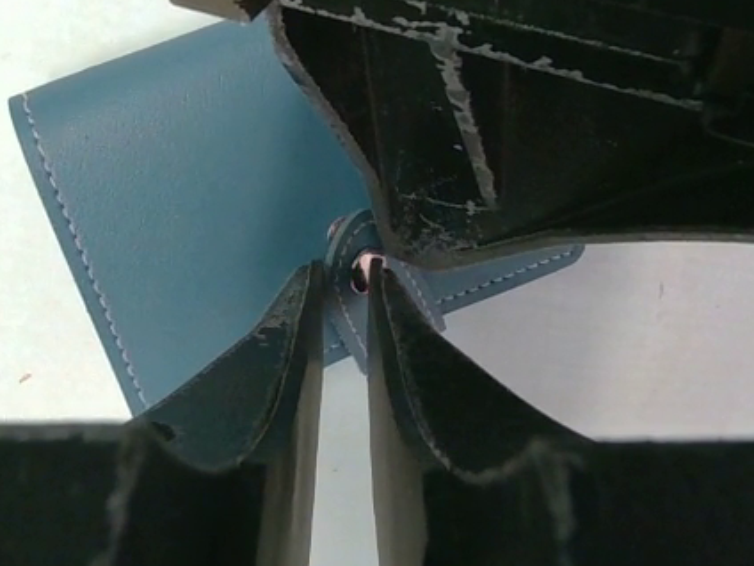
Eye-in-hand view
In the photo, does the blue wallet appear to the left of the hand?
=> yes
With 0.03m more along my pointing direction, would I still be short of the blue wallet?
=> no
